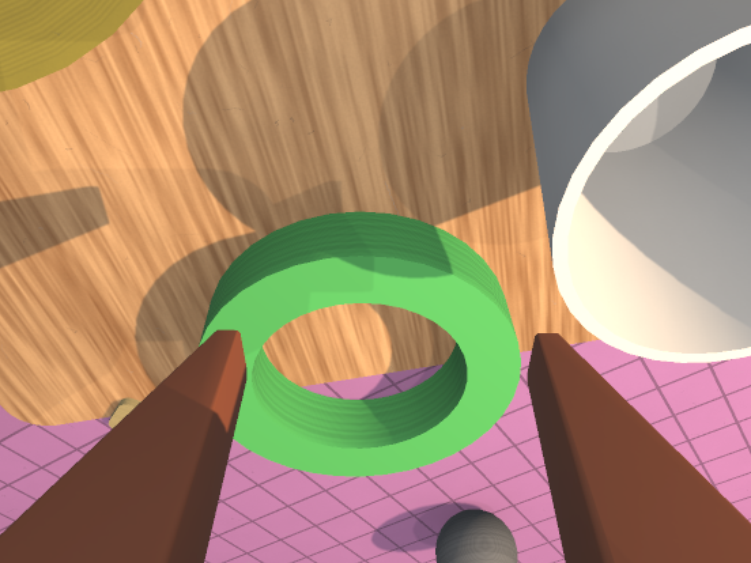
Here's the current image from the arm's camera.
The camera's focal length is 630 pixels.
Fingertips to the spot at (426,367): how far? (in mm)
146 millimeters.

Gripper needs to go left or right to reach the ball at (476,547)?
Right.

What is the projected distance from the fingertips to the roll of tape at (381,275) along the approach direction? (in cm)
7.1 centimeters.

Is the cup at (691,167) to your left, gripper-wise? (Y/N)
N.

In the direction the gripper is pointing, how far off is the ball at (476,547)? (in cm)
7.3 centimeters.

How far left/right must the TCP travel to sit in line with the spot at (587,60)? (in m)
Right by 0.041 meters.

